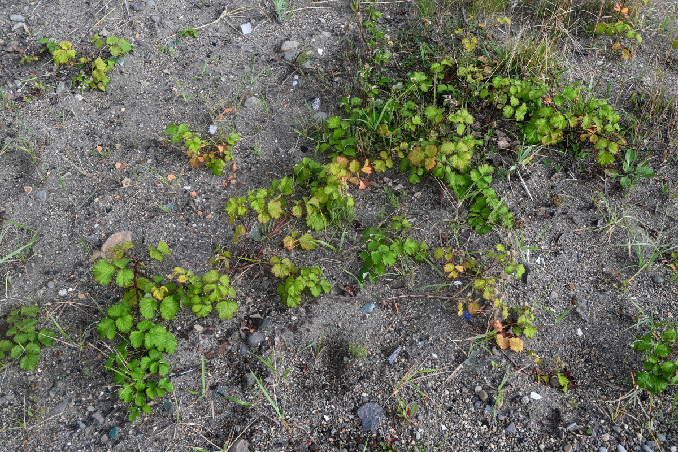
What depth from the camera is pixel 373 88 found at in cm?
280

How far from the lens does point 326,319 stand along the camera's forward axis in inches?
89.7

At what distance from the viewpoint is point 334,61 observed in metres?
3.16

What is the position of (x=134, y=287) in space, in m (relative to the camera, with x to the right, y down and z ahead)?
(-1.08, 0.33, 2.24)

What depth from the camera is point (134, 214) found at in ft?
8.36

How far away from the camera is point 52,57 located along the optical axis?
118 inches

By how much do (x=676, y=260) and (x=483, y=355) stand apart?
1309 mm

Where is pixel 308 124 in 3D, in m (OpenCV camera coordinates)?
(-0.21, -0.69, 2.88)

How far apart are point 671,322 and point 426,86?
191 centimetres

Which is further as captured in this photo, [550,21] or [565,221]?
[550,21]

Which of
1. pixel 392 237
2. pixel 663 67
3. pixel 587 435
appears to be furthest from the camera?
pixel 663 67

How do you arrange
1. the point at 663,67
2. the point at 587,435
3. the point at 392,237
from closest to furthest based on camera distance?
1. the point at 587,435
2. the point at 392,237
3. the point at 663,67

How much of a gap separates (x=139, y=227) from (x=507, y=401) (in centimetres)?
221

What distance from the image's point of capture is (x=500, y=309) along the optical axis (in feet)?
7.48

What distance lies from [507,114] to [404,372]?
1691 mm

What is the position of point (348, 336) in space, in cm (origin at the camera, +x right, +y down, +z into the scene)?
(5, 58, 223)

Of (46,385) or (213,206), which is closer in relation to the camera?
(46,385)

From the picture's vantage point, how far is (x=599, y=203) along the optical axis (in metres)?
2.62

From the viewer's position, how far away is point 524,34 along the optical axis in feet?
10.3

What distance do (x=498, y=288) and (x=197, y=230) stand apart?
1756 millimetres

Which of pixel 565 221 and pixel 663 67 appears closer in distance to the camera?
pixel 565 221

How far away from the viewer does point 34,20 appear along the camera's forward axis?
3127 millimetres

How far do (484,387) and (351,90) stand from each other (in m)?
2.08
